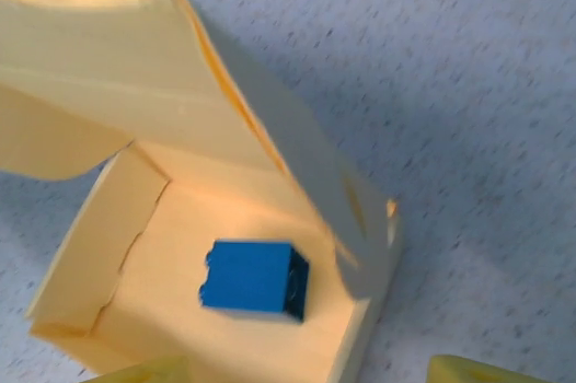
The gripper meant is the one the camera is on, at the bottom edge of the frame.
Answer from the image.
[request] Should the jaws be shifted right to match up with the small blue brick at pixel column 257, row 278? (yes/no)
[reply] No
[request] The gripper tips — how far from the paper box at pixel column 269, row 177?
[reply] About 12.0cm
[request] How much does the wrist need to advance for the fingertips to be even with the small blue brick at pixel column 257, row 278?
[reply] About 8.7cm
